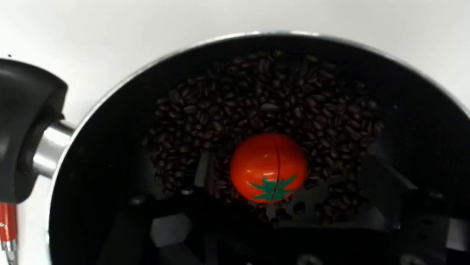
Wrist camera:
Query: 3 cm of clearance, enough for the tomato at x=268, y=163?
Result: no
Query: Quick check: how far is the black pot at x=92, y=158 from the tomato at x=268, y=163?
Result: about 0.121 m
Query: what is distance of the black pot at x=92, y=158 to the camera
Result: about 0.177 m
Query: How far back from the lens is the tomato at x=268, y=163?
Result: about 0.200 m
